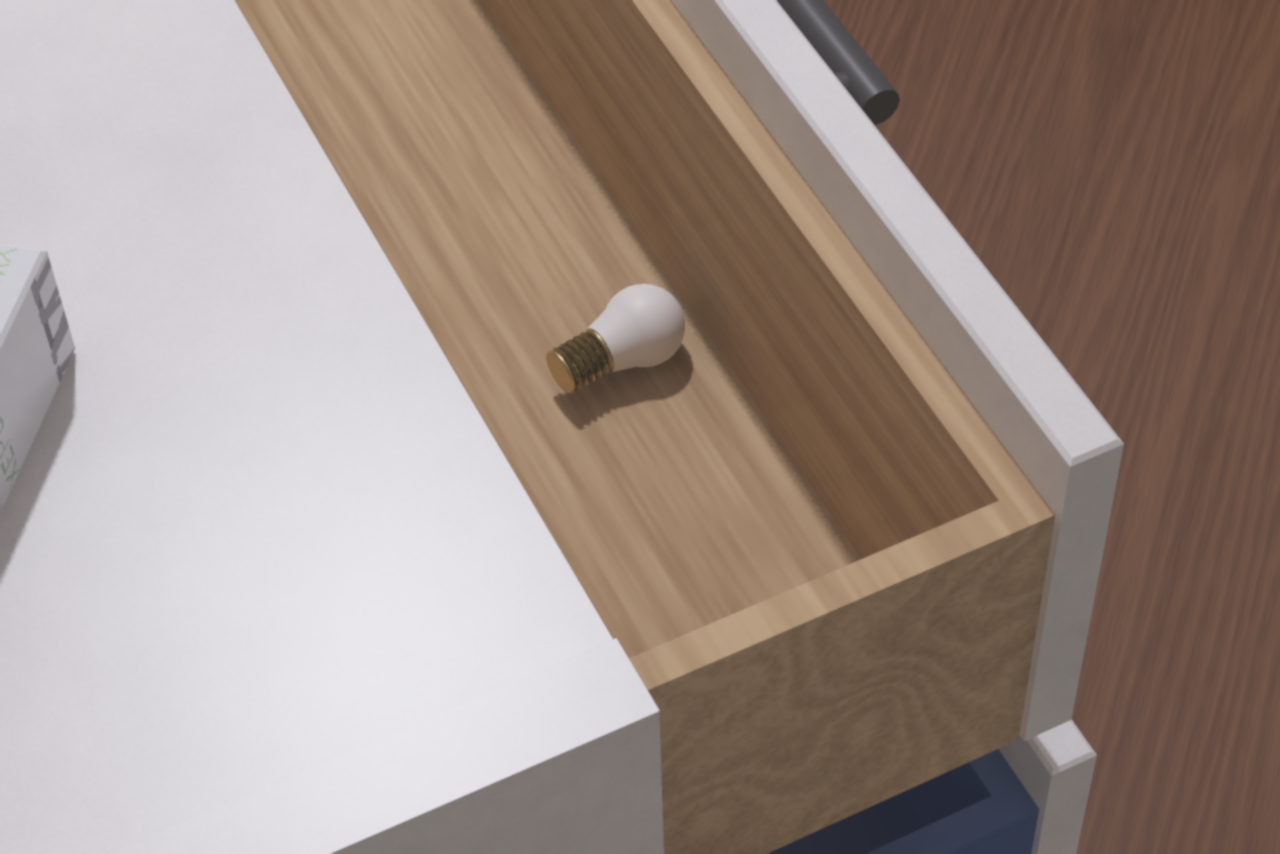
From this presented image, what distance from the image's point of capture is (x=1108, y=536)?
122.9 centimetres

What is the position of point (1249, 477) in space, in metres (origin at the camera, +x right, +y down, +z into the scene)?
(0.285, 0.024, 1.249)

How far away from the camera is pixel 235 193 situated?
529mm

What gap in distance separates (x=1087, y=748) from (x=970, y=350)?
12.1cm

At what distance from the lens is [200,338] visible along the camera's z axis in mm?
506

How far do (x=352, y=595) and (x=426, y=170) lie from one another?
246 mm

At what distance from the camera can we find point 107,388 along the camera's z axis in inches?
19.63

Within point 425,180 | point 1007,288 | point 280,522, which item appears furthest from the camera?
point 1007,288

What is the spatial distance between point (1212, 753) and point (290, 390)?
744 mm

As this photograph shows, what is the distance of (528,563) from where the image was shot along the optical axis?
471 mm

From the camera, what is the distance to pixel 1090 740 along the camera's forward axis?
116.1 centimetres

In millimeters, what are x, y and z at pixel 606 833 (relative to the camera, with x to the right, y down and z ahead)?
(-6, 72, 473)

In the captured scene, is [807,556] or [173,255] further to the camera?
[807,556]

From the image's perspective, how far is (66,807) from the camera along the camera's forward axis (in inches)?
17.41

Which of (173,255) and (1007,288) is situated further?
(1007,288)

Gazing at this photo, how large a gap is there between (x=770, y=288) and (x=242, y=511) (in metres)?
0.17

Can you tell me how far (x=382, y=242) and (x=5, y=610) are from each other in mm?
230

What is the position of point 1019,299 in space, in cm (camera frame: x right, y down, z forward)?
(18.8, -6.3, 132.1)

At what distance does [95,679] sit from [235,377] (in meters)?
0.07

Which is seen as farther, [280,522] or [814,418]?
[814,418]

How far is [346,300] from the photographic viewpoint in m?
0.51

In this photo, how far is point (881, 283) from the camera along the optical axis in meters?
0.56

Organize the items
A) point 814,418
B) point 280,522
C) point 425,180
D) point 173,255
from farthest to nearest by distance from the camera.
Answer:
point 425,180 → point 814,418 → point 173,255 → point 280,522
